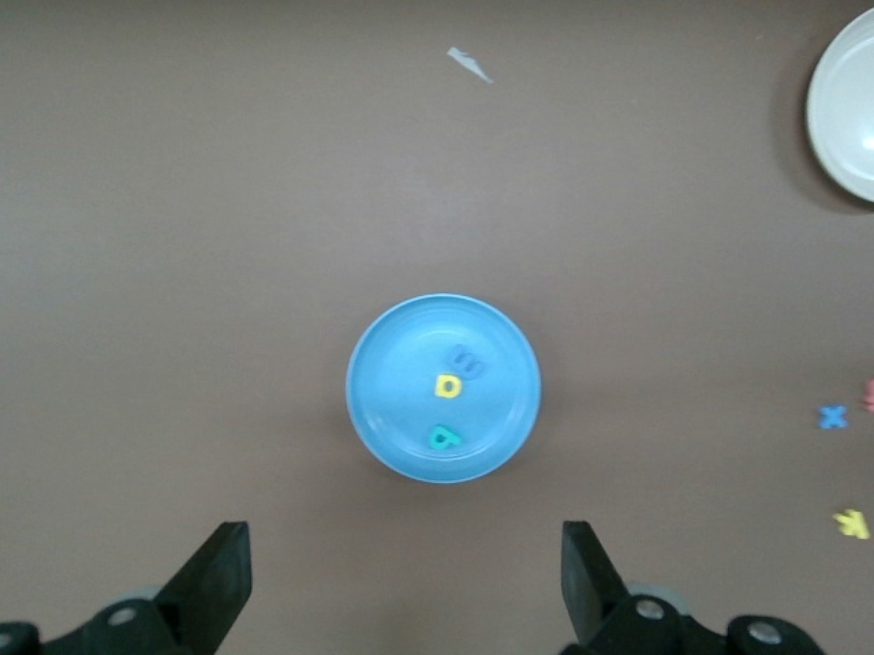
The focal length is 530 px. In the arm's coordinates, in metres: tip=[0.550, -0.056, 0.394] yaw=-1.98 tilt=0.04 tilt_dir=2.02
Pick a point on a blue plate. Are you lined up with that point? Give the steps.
Blue plate: pixel (444, 374)
Where the gripper would land: (441, 348)
Error right in the image ≈ 0.002 m
Error up in the image ≈ -0.028 m
Image right, in the arm's axes = (cos(yaw), sin(yaw)) = (cos(-1.98), sin(-1.98)) = (-0.398, -0.917)
Image up, in the arm's axes = (-sin(yaw), cos(yaw)) = (0.917, -0.398)
Move = error right · image right + error up · image up = 0.002 · (-0.398, -0.917) + (-0.028) · (0.917, -0.398) = (-0.026, 0.009) m
Goal = tip + move = (0.550, -0.056) + (-0.026, 0.009) = (0.524, -0.047) m
Distance to move = √((-0.026)² + 0.009²) = 0.028 m
Lined up (within 0.02 m)? 0.028 ≥ 0.02, so no
